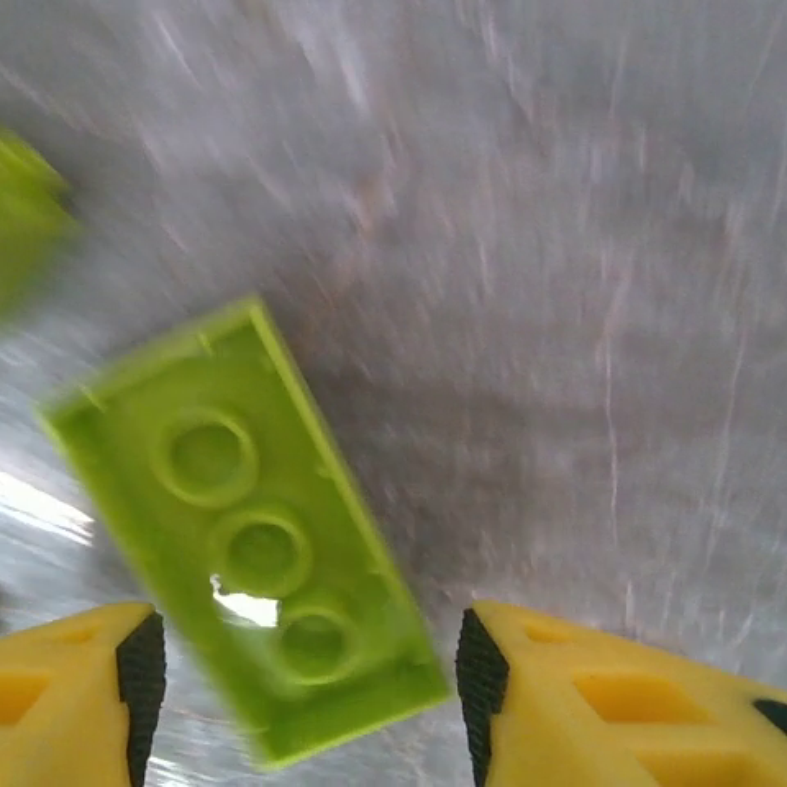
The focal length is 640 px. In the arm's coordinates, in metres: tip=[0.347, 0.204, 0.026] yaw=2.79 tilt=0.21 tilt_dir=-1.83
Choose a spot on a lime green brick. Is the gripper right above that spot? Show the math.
Lime green brick: pixel (209, 463)
Where the gripper would land: (310, 629)
Error right in the picture: about -0.014 m
Error up in the picture: about 0.026 m
Picture right, in the arm's axes = (cos(yaw), sin(yaw)) = (cos(2.79), sin(2.79)) = (-0.939, 0.344)
Picture up, in the arm's axes = (-sin(yaw), cos(yaw)) = (-0.344, -0.939)
Move = error right * picture right + error up * picture up = -0.014 * (-0.939, 0.344) + 0.026 * (-0.344, -0.939) = (0.004, -0.029) m
Goal = tip + move = (0.347, 0.204) + (0.004, -0.029) = (0.351, 0.175) m
Distance to move = sqrt(0.004^2 + (-0.029)^2) = 0.029 m
Lined up (within 0.02 m)? 0.029 >= 0.02, so no
